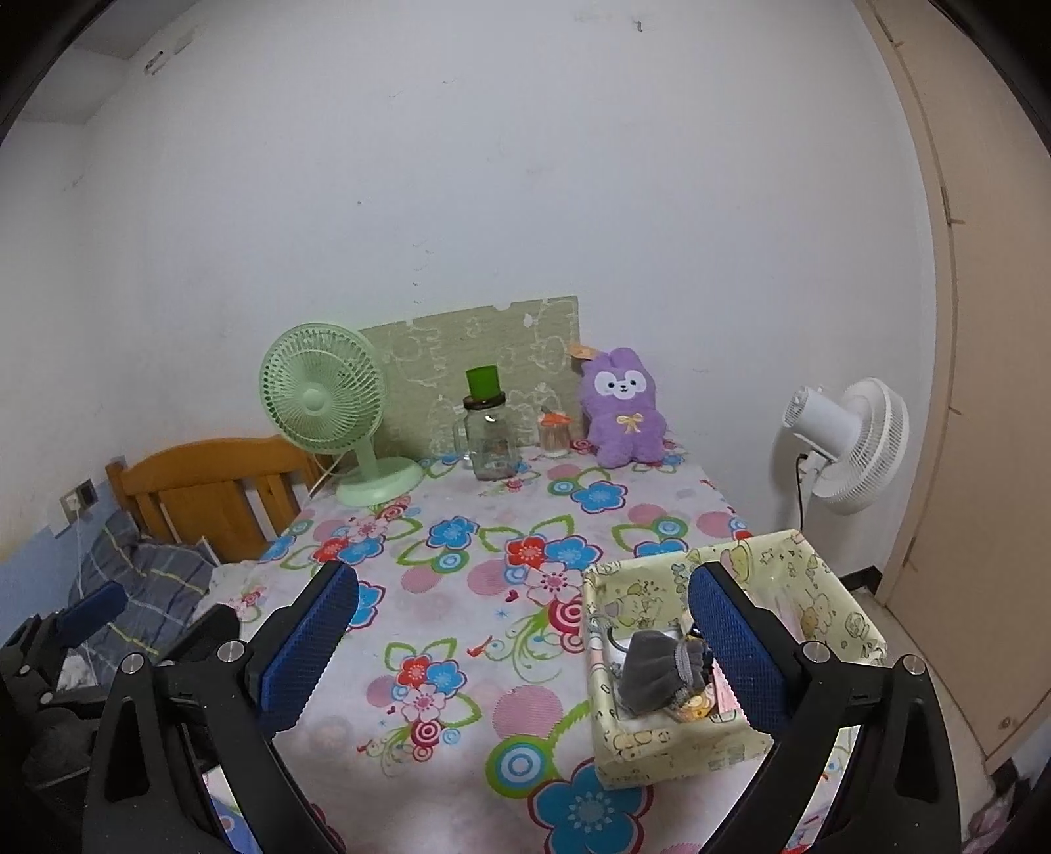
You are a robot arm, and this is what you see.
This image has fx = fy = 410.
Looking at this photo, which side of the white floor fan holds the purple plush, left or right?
Left.
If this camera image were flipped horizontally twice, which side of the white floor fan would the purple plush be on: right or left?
Left.
